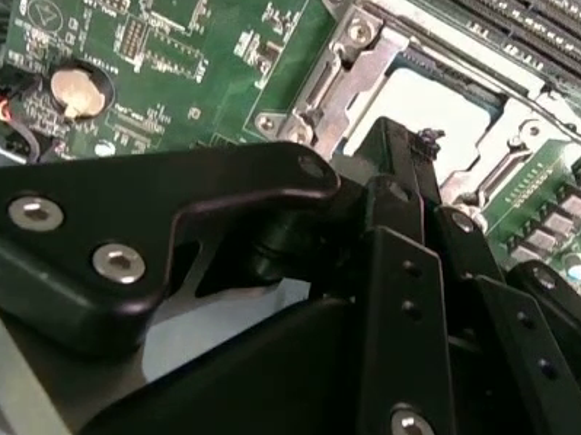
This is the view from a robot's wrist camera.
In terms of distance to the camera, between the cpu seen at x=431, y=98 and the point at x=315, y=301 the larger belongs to the cpu seen at x=431, y=98.
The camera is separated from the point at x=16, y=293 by 7.1 cm.
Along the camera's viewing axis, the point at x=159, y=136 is 23.1 cm out.
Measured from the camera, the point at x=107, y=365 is 7.3 cm away.
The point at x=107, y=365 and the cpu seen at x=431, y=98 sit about 14.6 cm from each other.
